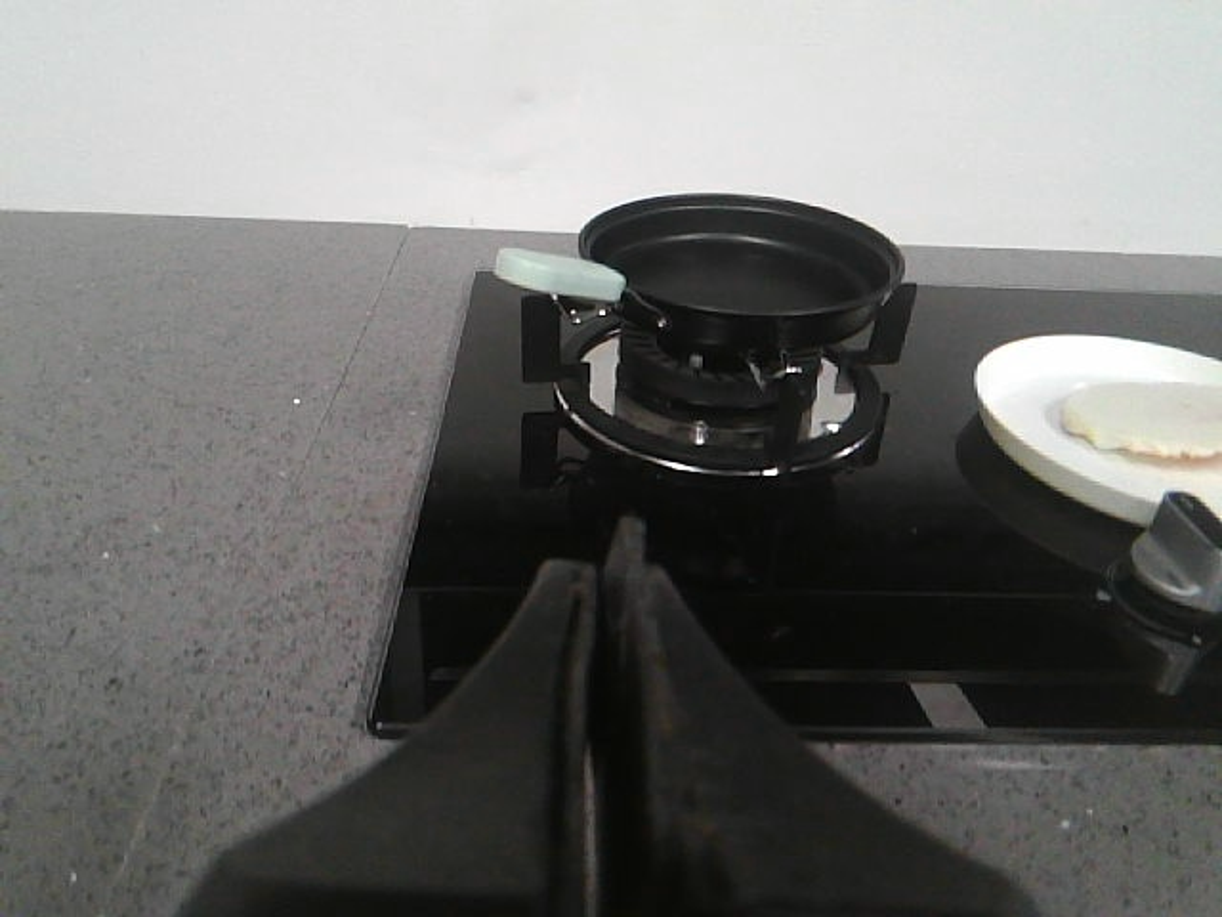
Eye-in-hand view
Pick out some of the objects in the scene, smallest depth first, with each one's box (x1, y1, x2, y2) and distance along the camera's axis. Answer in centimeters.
- black gas stove: [369, 273, 1222, 743]; 41.1 cm
- flatbread: [1062, 382, 1222, 458]; 48.2 cm
- white plate: [976, 334, 1222, 525]; 52.2 cm
- black frying pan: [579, 195, 903, 353]; 53.0 cm

